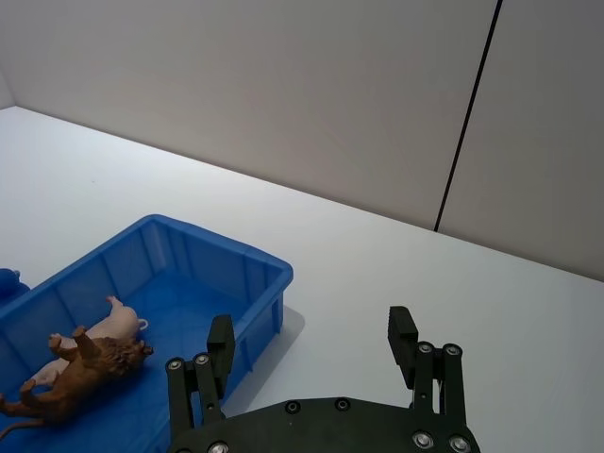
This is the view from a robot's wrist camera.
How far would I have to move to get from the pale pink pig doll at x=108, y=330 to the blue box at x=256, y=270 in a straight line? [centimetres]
Somewhere around 13.8 centimetres.
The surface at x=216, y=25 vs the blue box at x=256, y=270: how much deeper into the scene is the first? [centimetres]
I'd say 15.6 centimetres.
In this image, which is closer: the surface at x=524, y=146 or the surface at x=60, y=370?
The surface at x=60, y=370, I think.
